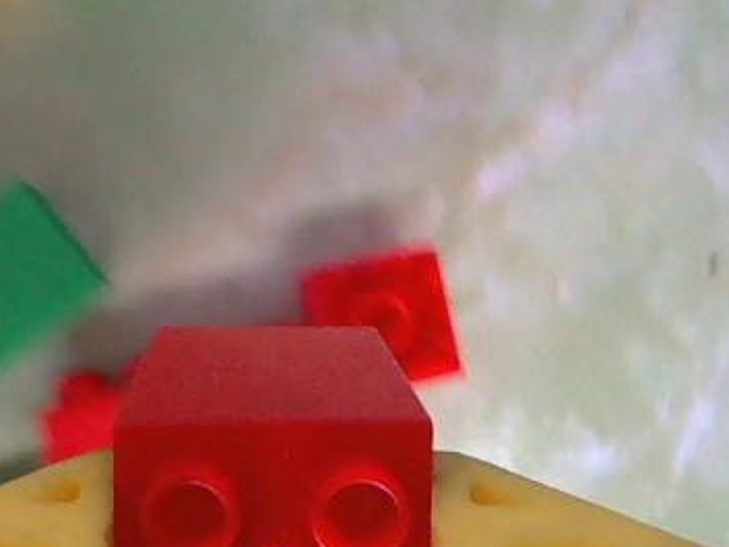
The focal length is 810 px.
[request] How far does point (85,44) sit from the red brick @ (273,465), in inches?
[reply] ~6.2 inches.
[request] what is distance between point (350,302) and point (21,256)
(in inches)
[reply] ~3.0 inches.
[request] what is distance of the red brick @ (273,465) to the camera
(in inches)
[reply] ~3.0 inches.
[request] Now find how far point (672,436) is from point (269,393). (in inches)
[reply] ~7.2 inches.
